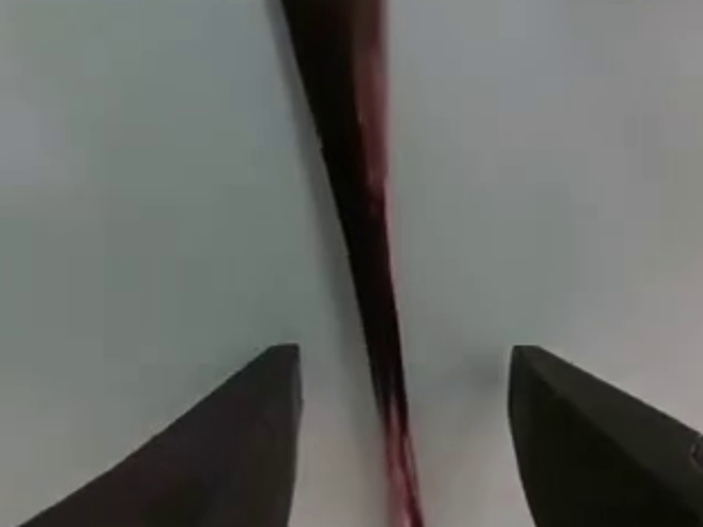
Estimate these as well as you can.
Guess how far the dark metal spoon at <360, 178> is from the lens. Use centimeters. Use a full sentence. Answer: The distance between the lens and the dark metal spoon at <360, 178> is 10.4 centimetres.
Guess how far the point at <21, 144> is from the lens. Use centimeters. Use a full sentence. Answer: The distance between the lens and the point at <21, 144> is 9.8 centimetres.
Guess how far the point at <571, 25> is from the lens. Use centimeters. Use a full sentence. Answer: The distance between the lens and the point at <571, 25> is 10.2 centimetres.
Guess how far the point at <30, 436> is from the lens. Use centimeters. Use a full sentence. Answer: The distance between the lens and the point at <30, 436> is 10.9 centimetres.
